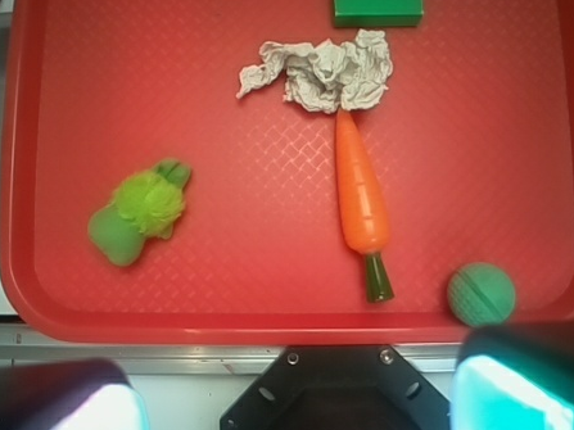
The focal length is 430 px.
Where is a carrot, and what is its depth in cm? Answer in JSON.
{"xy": [362, 194], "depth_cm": 26.1}
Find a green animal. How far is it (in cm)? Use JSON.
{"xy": [141, 212], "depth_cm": 24.8}
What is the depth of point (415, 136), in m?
0.287
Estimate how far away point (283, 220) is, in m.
0.281
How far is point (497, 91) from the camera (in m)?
0.291
